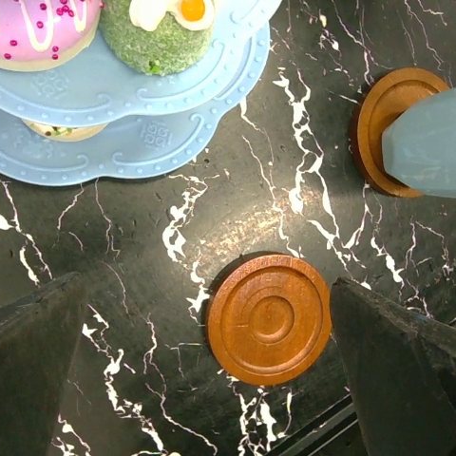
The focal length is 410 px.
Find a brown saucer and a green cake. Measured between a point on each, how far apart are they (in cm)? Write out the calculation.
Brown saucer: pixel (269, 323), depth ≈ 34.0 cm
Green cake: pixel (160, 51), depth ≈ 18.3 cm
Gap across the image ≈ 17.1 cm
Depth gap = 34.0 − 18.3 = 15.7 cm
Straight-line distance = √(gap across the image² + depth gap²) = √(17.1² + 15.7²) = 23.2 cm
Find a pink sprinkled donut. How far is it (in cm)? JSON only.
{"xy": [23, 35], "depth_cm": 15.3}
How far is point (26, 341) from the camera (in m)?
0.102
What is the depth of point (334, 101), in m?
0.340
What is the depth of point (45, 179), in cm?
26.3
